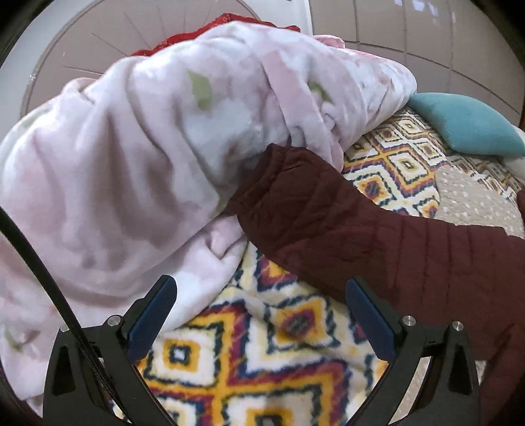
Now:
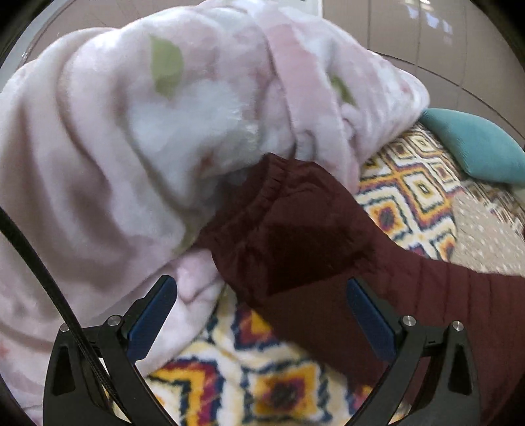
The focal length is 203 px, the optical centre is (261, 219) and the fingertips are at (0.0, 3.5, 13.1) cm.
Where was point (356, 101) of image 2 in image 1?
[333, 100]
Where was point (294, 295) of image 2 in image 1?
[300, 246]
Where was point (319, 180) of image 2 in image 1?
[308, 159]
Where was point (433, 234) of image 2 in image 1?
[417, 200]
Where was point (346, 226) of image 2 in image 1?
[334, 192]
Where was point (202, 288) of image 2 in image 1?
[231, 245]
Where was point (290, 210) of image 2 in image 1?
[289, 180]
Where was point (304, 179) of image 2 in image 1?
[297, 158]
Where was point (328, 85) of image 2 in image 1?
[309, 92]
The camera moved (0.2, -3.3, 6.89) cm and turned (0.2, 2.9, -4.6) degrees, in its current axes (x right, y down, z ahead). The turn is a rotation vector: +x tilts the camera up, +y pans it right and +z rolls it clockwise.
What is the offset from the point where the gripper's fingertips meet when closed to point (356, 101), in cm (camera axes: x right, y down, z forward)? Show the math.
Match in image 1: (333, 100)
Lens distortion: significant, but it mostly cancels in the depth
Without the rotation = (333, 100) rotated by (-0.2, -2.9, 4.6) degrees = (331, 109)
Disparity in x = 331 − 356 = -25 px
Pixels from centre = 331 − 261 = 70 px
Depth = (focal length × move right − pixels from centre × move ahead) / disparity = (203 × 0.2 − 70 × 6.89) / (-25) = (40.6 − 482.3) / (-25) = -441.7 / (-25) = 17.7 cm
Right of the camera ≈ 10.4 cm
Down from the camera ≈ -12.9 cm
From the fingertips = (right, down, depth) − fingertips = (10.4, -12.9, 17.7) − (0.0, 3.5, 13.1) = (10.4, -16.4, 4.6) cm
Between the fingers? no
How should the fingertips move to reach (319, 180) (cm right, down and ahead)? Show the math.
Match in image 1: (308, 159)
Lens distortion: too large to triangulate
Depth by eye ≈ 15.5 cm
Right of the camera ≈ 4.6 cm
Down from the camera ≈ -3.1 cm
From the fingertips = (right, down, depth) − fingertips = (4.6, -3.1, 15.5) − (0.0, 3.5, 13.1) = (4.6, -6.6, 2.4) cm
Between the fingers? no
